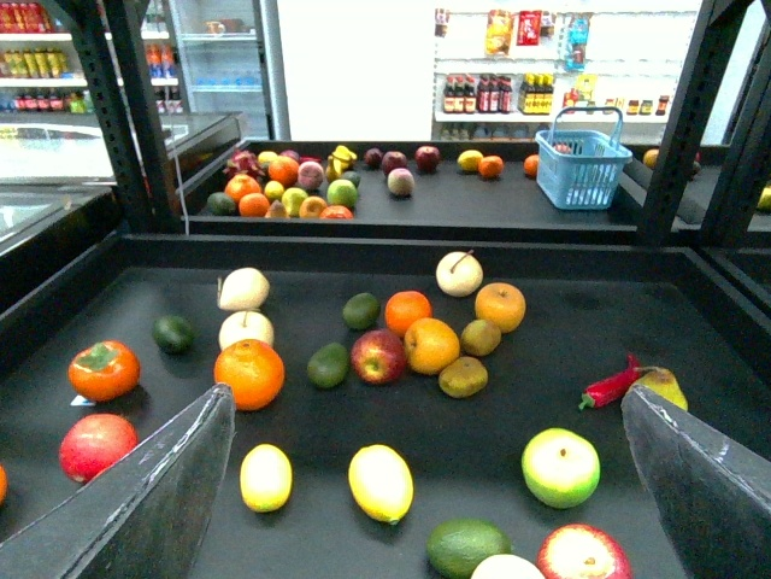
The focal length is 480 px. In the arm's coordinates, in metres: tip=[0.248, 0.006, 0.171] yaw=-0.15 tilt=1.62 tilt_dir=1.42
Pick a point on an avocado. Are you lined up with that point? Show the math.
Avocado: at (468, 545)
Spot straight below the gripper: below the picture
Gap right in the picture ≈ 0.059 m
Gap up in the picture ≈ 0.222 m
Picture right, in the arm's axes = (cos(yaw), sin(yaw)) = (cos(-0.15), sin(-0.15)) = (0.989, -0.149)
Picture up, in the arm's axes = (-sin(yaw), cos(yaw)) = (0.149, 0.989)
Move = gap right × picture right + gap up × picture up = 0.059 × (0.989, -0.149) + 0.222 × (0.149, 0.989) = (0.091, 0.211) m
Goal = tip + move = (0.248, 0.006) + (0.091, 0.211) = (0.339, 0.217) m
Length of the move = √(0.091² + 0.211²) = 0.230 m
Lined up (within 0.02 m)? 0.230 ≥ 0.02, so no
